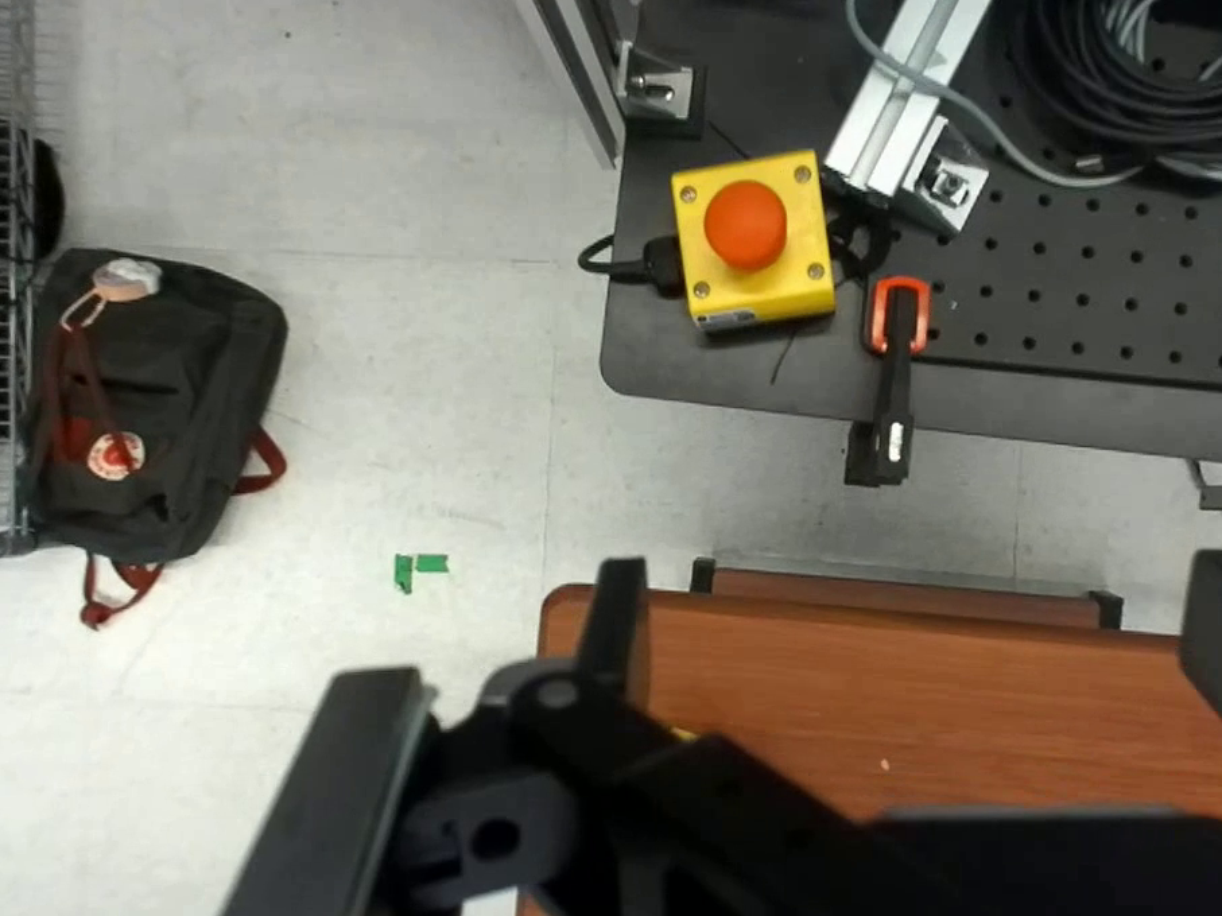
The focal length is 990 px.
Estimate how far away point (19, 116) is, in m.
1.25
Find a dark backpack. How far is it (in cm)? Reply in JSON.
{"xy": [159, 404], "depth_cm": 121.5}
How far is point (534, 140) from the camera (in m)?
1.31
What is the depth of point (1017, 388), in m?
0.54
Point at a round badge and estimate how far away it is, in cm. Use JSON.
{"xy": [115, 457], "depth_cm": 122.3}
